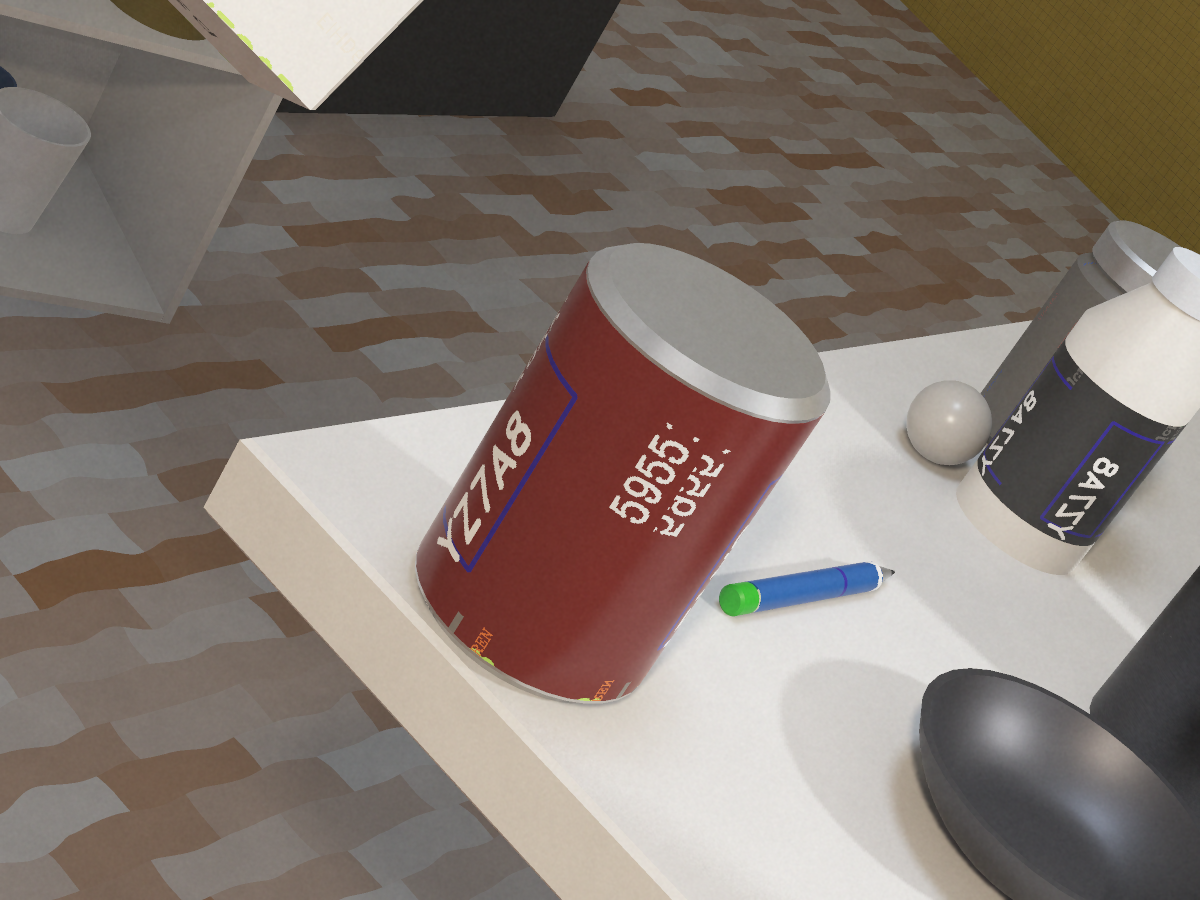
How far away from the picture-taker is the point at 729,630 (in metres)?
0.695

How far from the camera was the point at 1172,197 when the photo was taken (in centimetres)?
391.6

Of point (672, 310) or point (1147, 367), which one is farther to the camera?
point (1147, 367)

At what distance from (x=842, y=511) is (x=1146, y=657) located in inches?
4.67

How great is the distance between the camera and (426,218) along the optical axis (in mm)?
2536

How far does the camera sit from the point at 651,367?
0.563m

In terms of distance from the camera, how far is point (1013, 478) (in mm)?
839

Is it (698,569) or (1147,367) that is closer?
(698,569)

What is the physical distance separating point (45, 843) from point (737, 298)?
0.992m

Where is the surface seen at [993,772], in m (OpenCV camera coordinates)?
(0.122, 0.100, 0.697)

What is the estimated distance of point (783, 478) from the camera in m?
0.801

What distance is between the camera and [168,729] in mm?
1619

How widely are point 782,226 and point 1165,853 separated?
245.2 cm

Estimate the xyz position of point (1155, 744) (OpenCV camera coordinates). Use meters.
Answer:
(0.183, 0.097, 0.740)

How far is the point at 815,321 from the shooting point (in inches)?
113.35

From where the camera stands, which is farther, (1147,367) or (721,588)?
(1147,367)

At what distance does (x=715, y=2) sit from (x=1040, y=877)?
331.3 centimetres
